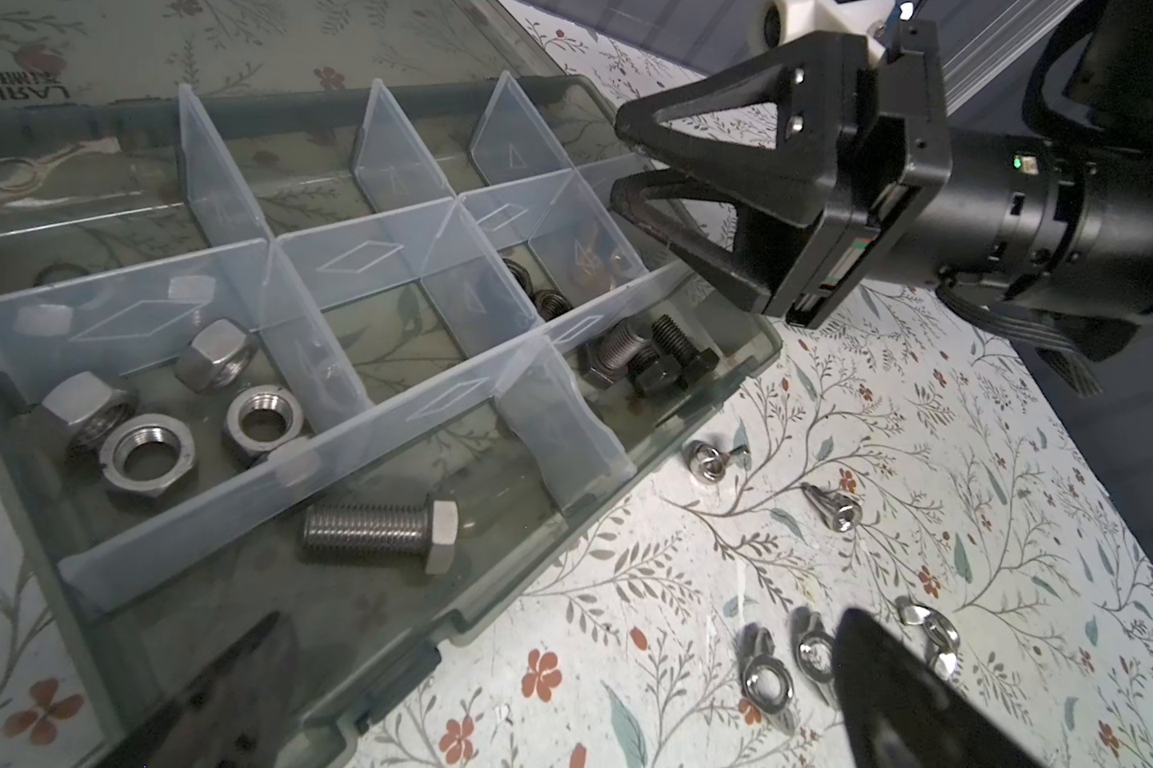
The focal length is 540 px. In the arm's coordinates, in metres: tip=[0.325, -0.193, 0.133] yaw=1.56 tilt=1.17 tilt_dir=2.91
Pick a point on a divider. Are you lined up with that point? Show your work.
Divider: pixel (130, 318)
Where the gripper would land if lowered vertically: (399, 695)
Offset right in the image ≈ -0.106 m
Offset up in the image ≈ 0.082 m
Image right, in the arm's axes = (cos(yaw), sin(yaw)) = (cos(1.56), sin(1.56)) = (0.011, 1.000)
Image up, in the arm's axes = (-sin(yaw), cos(yaw)) = (-1.000, 0.011)
Move = offset right × image right + offset up × image up = -0.106 × (0.011, 1.000) + 0.082 × (-1.000, 0.011) = (-0.083, -0.105) m
Target = tip + move = (0.325, -0.193) + (-0.083, -0.105) = (0.242, -0.298) m
Length of the move = √((-0.083)² + (-0.105)²) = 0.134 m
Lined up (within 0.02 m)? 0.134 ≥ 0.02, so no
